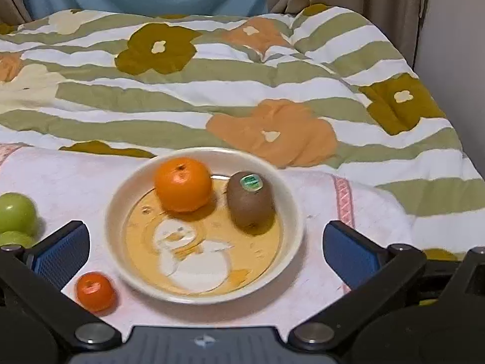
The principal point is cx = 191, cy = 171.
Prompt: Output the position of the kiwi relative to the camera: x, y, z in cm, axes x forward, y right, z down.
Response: (36.7, 4.6, 5.9)

